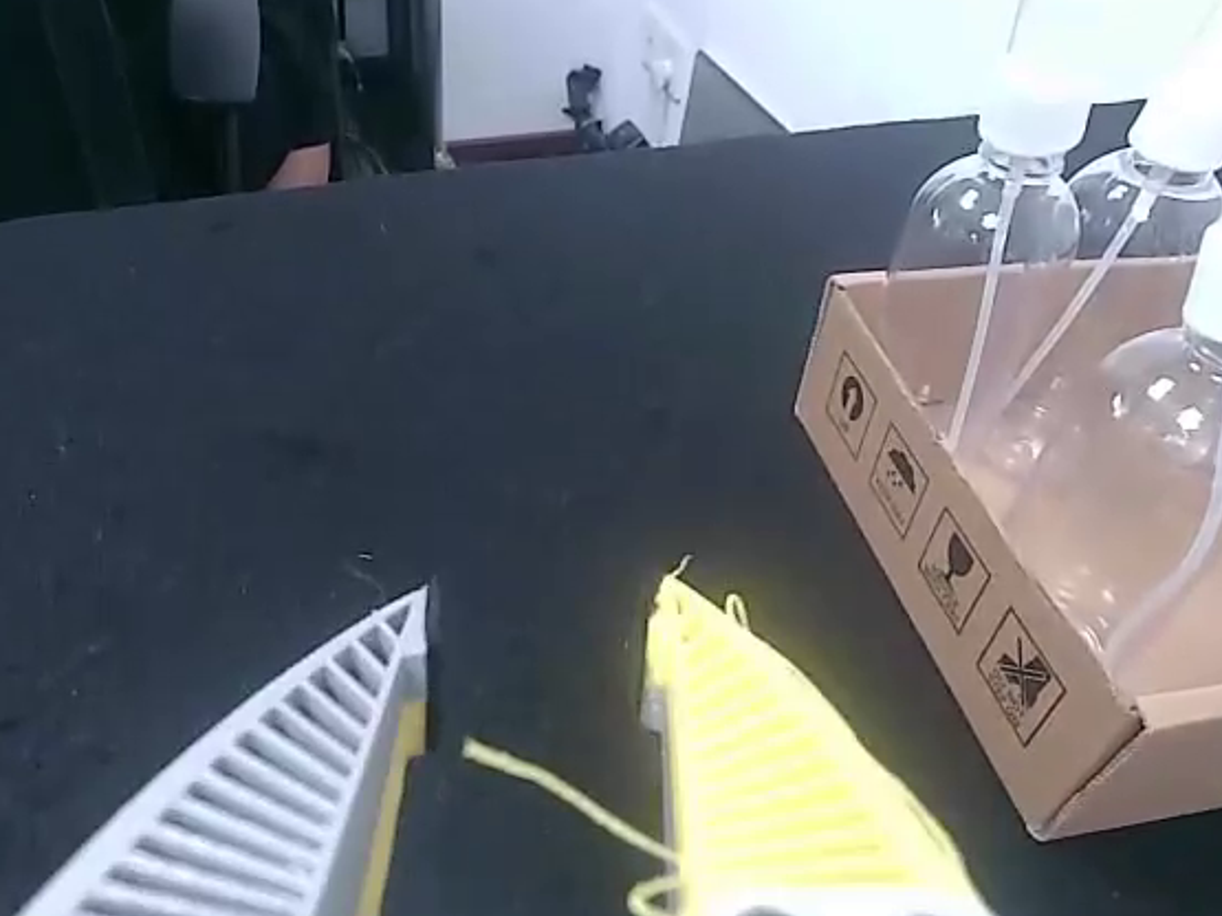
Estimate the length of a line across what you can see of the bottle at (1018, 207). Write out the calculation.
Physical size ≈ 3.4 cm
Edge pixels: (933, 176), (1078, 229)
Size in the image = sqrt((1078 - 933)^2 + (229 - 176)^2) = 154 px
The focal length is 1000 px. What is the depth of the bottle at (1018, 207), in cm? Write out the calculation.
Depth = focal length * physical size / size in the image = 1000 * 3.4 / 154 = 22.1 cm
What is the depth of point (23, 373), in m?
0.28
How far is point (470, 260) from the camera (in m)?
0.34
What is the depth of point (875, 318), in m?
0.25
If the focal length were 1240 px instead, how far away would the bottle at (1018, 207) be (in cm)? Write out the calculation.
Depth = focal length * physical size / size in the image = 1240 * 3.4 / 154 = 27.4 cm
